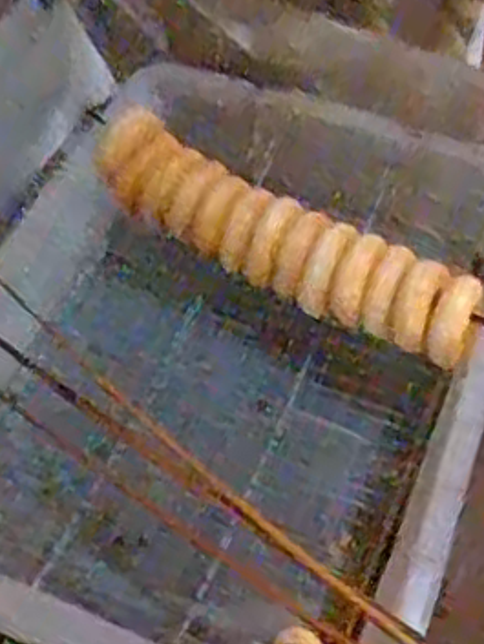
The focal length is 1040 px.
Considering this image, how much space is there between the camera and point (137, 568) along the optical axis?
0.903 m

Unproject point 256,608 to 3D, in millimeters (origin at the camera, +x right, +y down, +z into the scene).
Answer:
(12, 240, 865)

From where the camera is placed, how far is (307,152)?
4.117 feet

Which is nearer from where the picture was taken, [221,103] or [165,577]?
[165,577]

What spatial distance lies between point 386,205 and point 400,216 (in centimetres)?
2.9

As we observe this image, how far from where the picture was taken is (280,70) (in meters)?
1.198

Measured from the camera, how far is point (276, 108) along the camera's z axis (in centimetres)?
121.8

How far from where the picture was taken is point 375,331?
39.43 inches

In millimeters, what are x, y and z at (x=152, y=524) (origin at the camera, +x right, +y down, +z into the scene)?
(-78, 177, 906)

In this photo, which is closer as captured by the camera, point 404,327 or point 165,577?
point 165,577

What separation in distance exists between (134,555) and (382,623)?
0.816ft

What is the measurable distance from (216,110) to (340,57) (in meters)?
0.186

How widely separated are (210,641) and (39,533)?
17.6 cm

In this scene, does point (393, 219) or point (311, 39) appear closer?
point (311, 39)

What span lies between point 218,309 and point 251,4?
360 mm

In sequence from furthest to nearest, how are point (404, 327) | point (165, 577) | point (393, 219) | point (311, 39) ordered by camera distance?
point (393, 219), point (311, 39), point (404, 327), point (165, 577)

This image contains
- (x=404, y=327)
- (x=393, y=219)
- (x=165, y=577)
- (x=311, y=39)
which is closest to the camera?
(x=165, y=577)

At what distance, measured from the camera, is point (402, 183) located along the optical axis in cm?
123.5

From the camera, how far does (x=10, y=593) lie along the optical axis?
30.43 inches

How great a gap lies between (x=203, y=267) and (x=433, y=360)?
248mm

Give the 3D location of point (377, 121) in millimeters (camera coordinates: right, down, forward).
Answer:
(153, -226, 1190)

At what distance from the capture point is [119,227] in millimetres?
1071

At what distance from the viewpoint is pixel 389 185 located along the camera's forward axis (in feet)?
4.072
